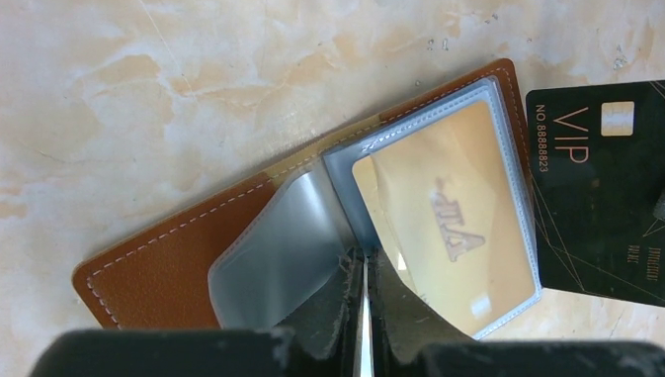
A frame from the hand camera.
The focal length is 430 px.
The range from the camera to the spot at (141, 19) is 4.6 in.
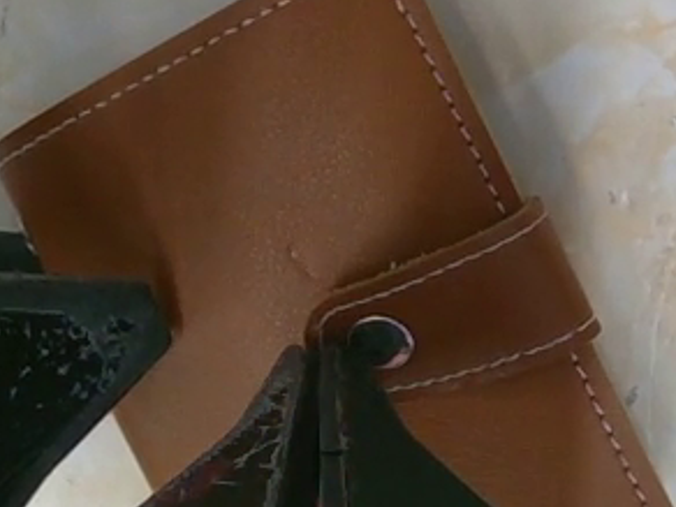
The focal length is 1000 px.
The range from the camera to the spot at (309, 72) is 6.0 in.
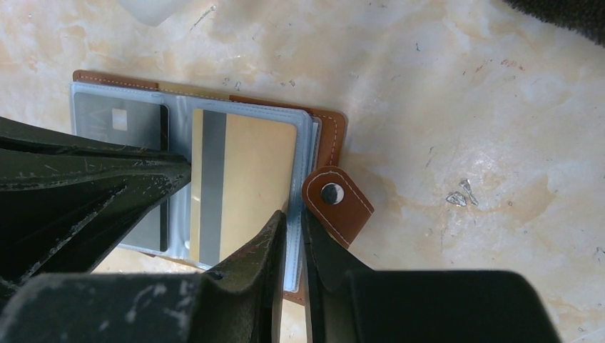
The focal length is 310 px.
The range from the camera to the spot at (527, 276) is 5.2 in.
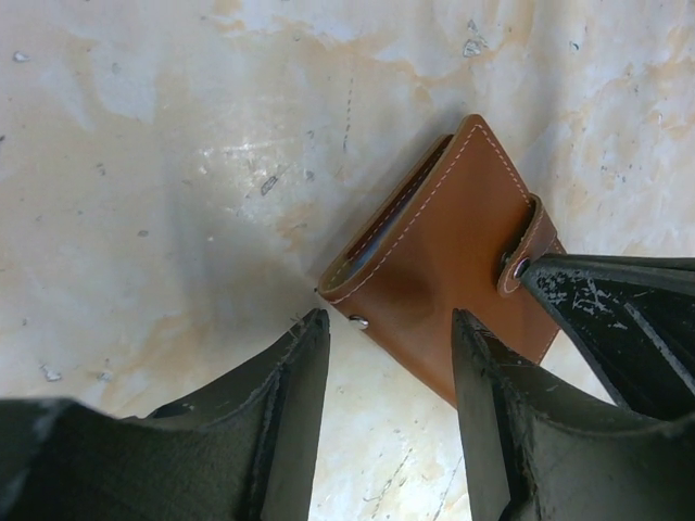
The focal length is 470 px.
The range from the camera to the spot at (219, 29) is 4.7 in.
